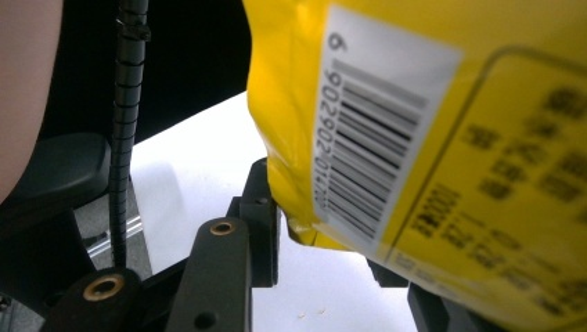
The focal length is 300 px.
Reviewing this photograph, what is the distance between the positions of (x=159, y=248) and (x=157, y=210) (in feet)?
0.15

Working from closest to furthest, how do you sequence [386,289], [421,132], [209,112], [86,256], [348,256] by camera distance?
[421,132] → [386,289] → [348,256] → [86,256] → [209,112]

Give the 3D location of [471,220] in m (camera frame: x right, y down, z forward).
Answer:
(0.027, 0.008, 0.045)

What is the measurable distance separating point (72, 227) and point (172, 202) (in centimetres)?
9.1

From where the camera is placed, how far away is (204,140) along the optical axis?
0.35 metres

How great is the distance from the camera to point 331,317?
192mm

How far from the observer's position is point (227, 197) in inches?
11.15

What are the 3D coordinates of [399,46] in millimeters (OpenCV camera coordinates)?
(14, -16, 40)

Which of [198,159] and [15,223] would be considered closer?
[15,223]

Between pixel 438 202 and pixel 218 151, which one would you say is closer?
pixel 438 202

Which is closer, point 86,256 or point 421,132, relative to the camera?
point 421,132

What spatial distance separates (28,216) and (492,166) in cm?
28.7

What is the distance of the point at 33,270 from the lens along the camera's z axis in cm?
26.9

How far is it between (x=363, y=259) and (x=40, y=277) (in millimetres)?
294

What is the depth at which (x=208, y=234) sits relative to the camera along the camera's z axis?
71mm

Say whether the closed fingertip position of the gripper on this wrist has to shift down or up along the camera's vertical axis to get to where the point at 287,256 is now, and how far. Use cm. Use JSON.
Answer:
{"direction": "down", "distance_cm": 6.3}

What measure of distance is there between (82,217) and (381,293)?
1.31m

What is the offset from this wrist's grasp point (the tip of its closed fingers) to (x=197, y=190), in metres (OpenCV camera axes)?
(-0.103, 0.018, 0.185)

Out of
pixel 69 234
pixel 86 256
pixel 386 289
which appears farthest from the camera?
pixel 86 256

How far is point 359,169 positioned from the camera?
5.4cm

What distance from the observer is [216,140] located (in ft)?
1.13

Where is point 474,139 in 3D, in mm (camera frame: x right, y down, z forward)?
(24, -3, 39)

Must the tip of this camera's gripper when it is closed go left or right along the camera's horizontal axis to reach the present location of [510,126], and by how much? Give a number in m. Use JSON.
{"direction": "right", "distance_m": 0.017}

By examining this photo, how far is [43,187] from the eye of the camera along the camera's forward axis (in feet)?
0.73

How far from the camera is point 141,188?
1.035 feet

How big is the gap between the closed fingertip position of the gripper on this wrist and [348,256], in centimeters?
12.5

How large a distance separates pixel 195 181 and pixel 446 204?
288 mm
